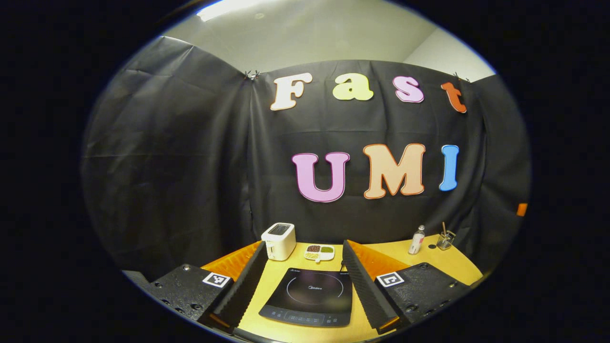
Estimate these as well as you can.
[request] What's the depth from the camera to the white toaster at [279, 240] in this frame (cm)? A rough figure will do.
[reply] 61 cm
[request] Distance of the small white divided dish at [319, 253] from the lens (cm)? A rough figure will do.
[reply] 67 cm
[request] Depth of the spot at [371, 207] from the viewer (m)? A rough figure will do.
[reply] 0.77 m
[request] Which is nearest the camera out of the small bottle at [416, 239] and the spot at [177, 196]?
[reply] the spot at [177, 196]
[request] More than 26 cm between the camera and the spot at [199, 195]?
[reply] yep
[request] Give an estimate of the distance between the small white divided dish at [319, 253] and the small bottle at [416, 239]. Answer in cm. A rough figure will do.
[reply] 51 cm
